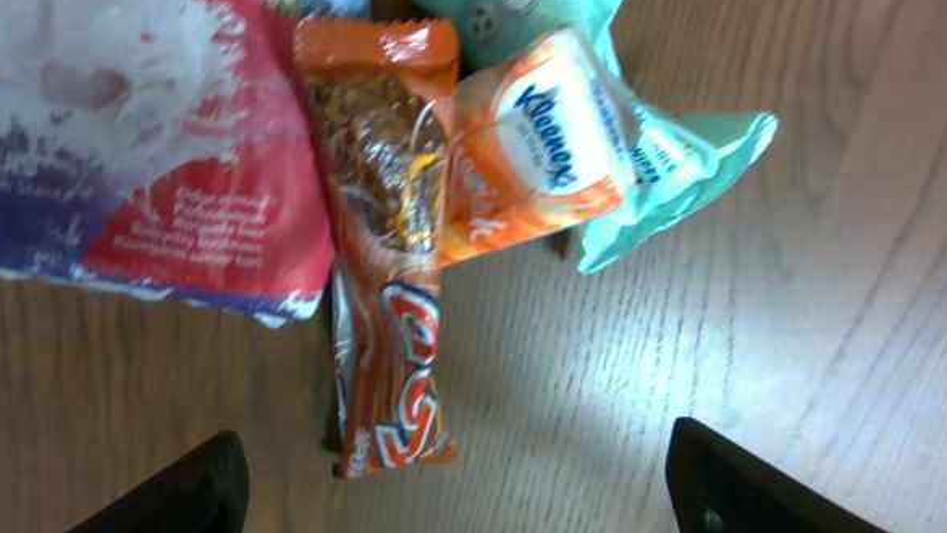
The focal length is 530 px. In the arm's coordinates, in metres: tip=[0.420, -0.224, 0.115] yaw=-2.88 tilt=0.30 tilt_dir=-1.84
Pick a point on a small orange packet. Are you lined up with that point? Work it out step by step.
Small orange packet: at (545, 123)
Where the gripper would land: (409, 346)
Error right in the picture ≈ 0.036 m
Error up in the picture ≈ 0.069 m
Picture right, in the arm's axes = (cos(yaw), sin(yaw)) = (cos(-2.88), sin(-2.88)) = (-0.966, -0.259)
Picture up, in the arm's axes = (-sin(yaw), cos(yaw)) = (0.259, -0.966)
Move = error right × picture right + error up × picture up = 0.036 × (-0.966, -0.259) + 0.069 × (0.259, -0.966) = (-0.017, -0.076) m
Target = tip + move = (0.420, -0.224) + (-0.017, -0.076) = (0.403, -0.300) m
Length of the move = √((-0.017)² + (-0.076)²) = 0.078 m
Lined up (within 0.02 m)? 0.078 ≥ 0.02, so no
